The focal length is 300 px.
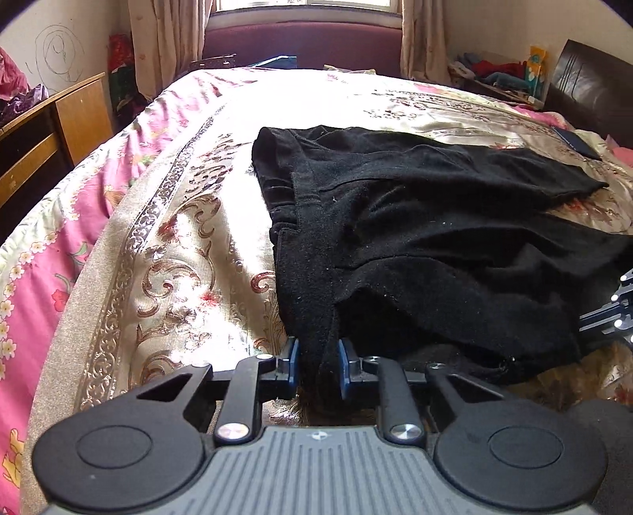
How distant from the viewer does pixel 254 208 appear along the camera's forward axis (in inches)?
11.17

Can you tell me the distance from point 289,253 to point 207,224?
4.86 inches

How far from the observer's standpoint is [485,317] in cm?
17.2

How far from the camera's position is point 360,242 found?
0.688 feet

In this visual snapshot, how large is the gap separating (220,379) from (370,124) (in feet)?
1.71

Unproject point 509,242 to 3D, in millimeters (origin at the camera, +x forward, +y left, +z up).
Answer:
(233, -178, 30)

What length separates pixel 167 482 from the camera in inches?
1.56

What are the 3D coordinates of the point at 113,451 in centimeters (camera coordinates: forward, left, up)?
(4.3, 4.4, -3.8)

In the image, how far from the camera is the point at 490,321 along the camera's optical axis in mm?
170

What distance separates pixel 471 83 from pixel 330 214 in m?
2.09

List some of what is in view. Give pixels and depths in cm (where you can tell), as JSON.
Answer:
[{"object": "wooden cabinet", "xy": [59, 131]}, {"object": "dark headboard", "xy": [594, 91]}, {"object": "patterned bed cover", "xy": [178, 246], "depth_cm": 24.9}]

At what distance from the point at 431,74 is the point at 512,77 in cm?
60.8

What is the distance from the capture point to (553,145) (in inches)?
23.86

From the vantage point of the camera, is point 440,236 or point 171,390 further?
point 440,236

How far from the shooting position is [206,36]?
1423 millimetres

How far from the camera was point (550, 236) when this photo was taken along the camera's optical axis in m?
0.27

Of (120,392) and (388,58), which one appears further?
(388,58)

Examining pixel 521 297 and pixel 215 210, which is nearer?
pixel 521 297
